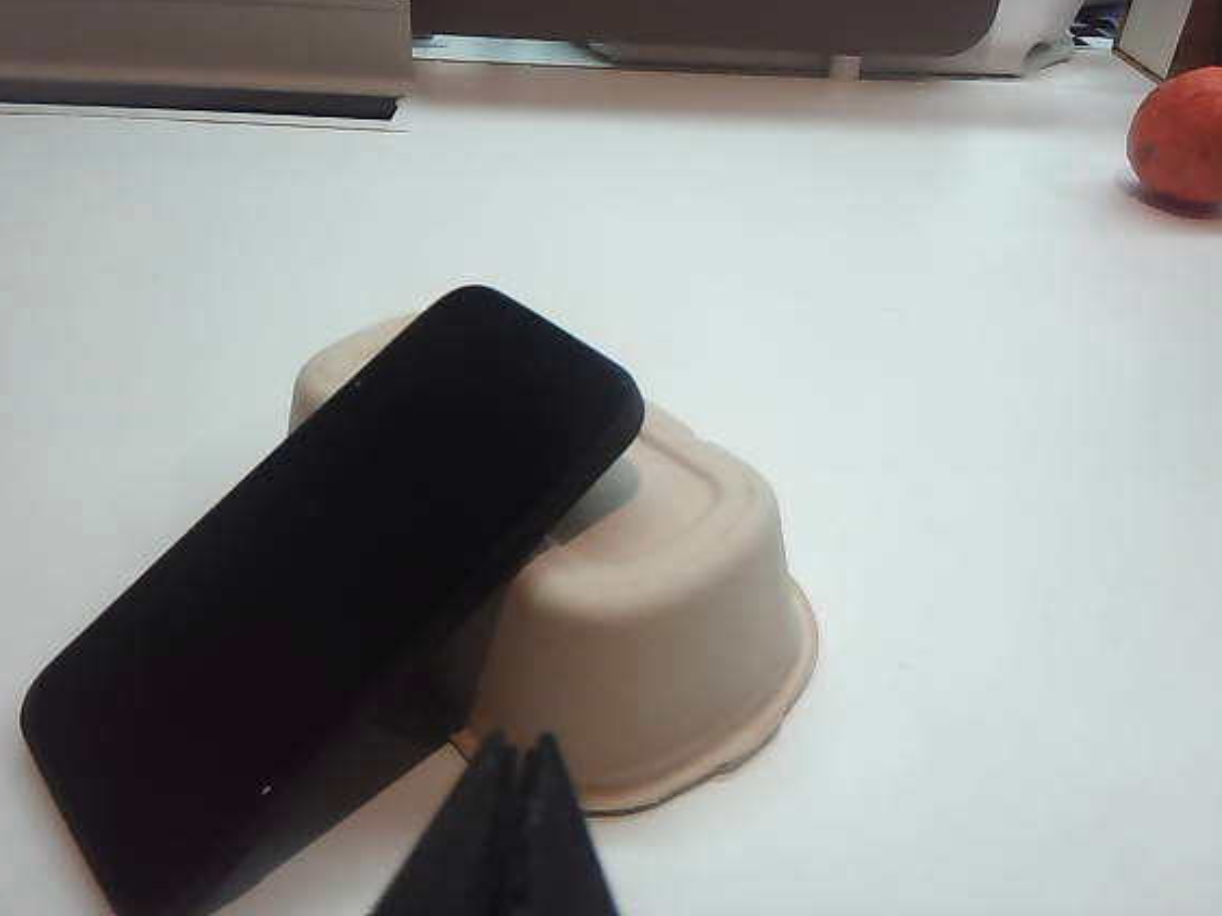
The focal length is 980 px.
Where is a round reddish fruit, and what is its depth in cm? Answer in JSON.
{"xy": [1207, 137], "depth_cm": 54.6}
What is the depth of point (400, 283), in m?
0.46
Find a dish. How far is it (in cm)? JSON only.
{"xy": [669, 634], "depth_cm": 23.3}
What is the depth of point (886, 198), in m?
0.57
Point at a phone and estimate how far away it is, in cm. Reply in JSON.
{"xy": [335, 591], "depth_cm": 23.5}
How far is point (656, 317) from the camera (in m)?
0.44
